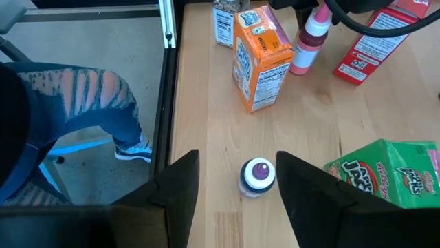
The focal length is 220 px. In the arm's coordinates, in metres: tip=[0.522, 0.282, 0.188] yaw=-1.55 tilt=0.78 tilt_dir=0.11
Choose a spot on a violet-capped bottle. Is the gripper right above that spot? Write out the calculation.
Violet-capped bottle: at (258, 175)
Going straight down, the gripper lands at: (239, 198)
Error right in the picture ≈ 0.016 m
Error up in the picture ≈ 0.011 m
Picture right, in the arm's axes = (cos(yaw), sin(yaw)) = (cos(-1.55), sin(-1.55)) = (0.021, -1.000)
Picture up, in the arm's axes = (-sin(yaw), cos(yaw)) = (1.000, 0.021)
Move = error right × picture right + error up × picture up = 0.016 × (0.021, -1.000) + 0.011 × (1.000, 0.021) = (0.011, -0.016) m
New position = tip + move = (0.522, 0.282) + (0.011, -0.016) = (0.533, 0.266) m
Length of the move = √(0.011² + (-0.016)²) = 0.019 m
Lined up (within 0.02 m)? 0.019 < 0.02, so yes
